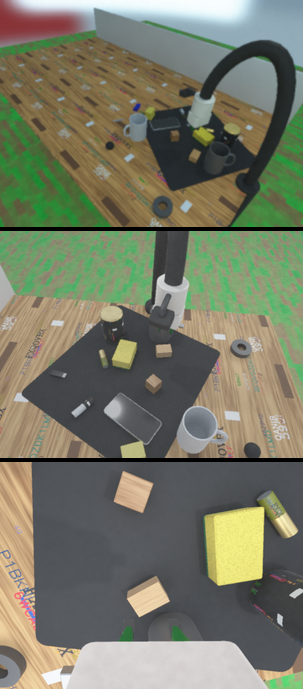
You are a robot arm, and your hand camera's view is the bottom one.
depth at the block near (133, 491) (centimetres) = 20.3
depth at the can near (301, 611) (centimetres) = 21.3
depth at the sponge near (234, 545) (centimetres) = 23.3
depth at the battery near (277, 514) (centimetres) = 24.9
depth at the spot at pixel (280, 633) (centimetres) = 32.9
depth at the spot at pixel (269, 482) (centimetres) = 25.2
